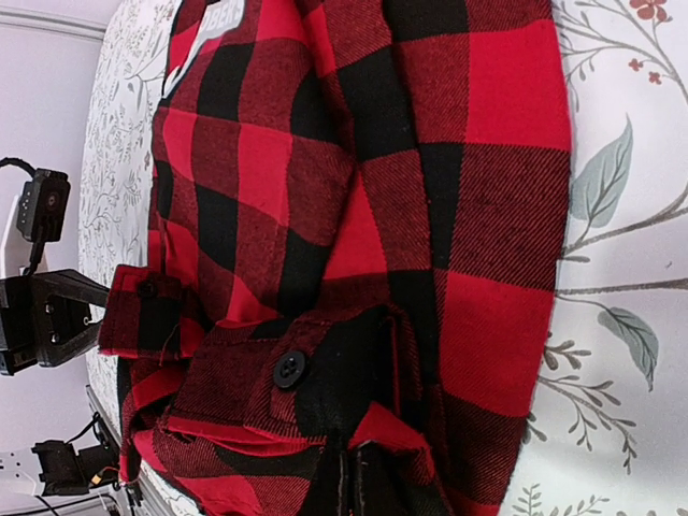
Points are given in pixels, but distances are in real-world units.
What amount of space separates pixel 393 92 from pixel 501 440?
11.6 centimetres

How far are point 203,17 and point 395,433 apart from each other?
257 mm

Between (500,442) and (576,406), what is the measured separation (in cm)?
2.6

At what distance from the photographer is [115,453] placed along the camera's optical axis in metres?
0.443

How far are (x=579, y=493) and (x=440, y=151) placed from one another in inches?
4.69

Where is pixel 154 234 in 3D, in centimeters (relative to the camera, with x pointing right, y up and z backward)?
(-13.5, 1.5, -23.4)

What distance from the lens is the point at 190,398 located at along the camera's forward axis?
4.89 inches

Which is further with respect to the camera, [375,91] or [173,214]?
[173,214]

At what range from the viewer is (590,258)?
8.6 centimetres

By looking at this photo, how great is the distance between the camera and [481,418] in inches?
3.99

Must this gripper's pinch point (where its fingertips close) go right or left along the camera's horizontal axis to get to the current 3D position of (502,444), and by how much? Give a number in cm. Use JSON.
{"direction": "right", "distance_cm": 4.8}

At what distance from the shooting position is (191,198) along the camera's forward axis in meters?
0.182

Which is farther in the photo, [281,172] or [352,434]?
[281,172]

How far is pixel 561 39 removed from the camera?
0.277ft

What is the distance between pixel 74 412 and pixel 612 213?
894 millimetres

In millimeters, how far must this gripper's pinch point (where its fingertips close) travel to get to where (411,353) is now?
34

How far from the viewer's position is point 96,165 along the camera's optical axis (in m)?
0.439

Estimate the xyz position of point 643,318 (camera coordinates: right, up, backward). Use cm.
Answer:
(8.0, -1.7, -7.6)

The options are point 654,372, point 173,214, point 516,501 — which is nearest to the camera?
point 654,372

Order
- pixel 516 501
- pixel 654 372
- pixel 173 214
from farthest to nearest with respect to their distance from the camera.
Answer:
pixel 173 214, pixel 516 501, pixel 654 372

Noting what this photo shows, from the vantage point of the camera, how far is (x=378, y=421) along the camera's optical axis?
8.5 cm

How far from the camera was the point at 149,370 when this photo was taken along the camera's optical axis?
0.520 ft

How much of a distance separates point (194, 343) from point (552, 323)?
15.4 cm

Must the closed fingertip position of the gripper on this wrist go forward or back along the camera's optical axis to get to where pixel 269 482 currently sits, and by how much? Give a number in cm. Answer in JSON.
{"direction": "forward", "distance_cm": 2.1}

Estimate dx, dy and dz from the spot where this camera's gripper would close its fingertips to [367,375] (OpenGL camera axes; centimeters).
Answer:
(0.4, 2.0, -0.1)

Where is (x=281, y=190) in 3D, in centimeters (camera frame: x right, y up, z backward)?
(-2.4, 2.4, -13.1)
